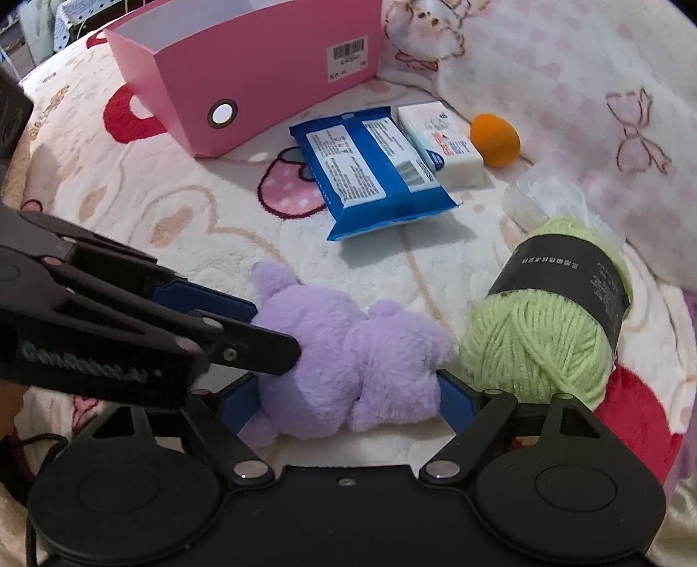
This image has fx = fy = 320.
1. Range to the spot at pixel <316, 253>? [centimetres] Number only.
19.0
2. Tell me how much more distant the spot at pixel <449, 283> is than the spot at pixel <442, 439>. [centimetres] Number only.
3.6
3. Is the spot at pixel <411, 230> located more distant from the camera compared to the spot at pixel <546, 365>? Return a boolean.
true
